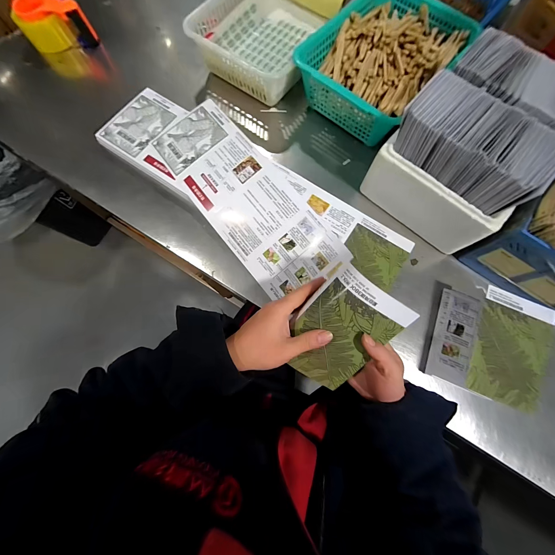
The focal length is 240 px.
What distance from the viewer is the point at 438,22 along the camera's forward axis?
0.562 meters

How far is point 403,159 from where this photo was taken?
408 millimetres

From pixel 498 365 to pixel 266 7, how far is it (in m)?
0.967

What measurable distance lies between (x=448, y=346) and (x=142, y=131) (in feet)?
2.454

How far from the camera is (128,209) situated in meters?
0.587

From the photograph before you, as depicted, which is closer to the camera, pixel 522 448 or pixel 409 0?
pixel 522 448

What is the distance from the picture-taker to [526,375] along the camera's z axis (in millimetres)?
363

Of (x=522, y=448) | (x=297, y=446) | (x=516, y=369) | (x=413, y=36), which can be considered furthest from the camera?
(x=413, y=36)

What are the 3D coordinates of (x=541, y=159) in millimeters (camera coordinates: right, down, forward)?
(367, -164, 337)

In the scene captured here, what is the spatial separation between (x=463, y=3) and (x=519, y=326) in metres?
1.009

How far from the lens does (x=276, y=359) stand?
0.298m

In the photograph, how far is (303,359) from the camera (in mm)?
337

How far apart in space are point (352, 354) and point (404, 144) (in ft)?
1.147

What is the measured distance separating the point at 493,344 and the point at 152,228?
73.6 cm

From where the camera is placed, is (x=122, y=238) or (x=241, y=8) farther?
(x=122, y=238)

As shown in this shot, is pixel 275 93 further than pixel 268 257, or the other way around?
pixel 275 93

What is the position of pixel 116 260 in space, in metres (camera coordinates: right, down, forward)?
(-0.958, -0.102, 1.445)

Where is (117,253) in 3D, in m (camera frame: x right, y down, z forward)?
(-0.945, -0.142, 1.437)

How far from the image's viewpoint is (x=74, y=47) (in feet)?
2.180

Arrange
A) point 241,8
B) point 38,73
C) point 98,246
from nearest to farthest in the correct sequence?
point 241,8 < point 38,73 < point 98,246

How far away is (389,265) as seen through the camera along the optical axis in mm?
450

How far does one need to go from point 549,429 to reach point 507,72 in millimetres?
589

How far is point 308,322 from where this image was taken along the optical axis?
319 millimetres
